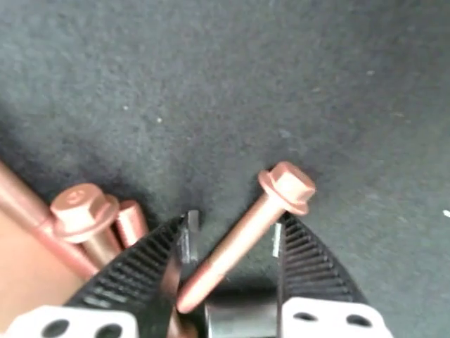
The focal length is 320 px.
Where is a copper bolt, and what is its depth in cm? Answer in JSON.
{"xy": [85, 211], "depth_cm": 10.7}
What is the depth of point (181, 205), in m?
0.129
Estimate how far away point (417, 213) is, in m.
0.138
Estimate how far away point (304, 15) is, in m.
0.100
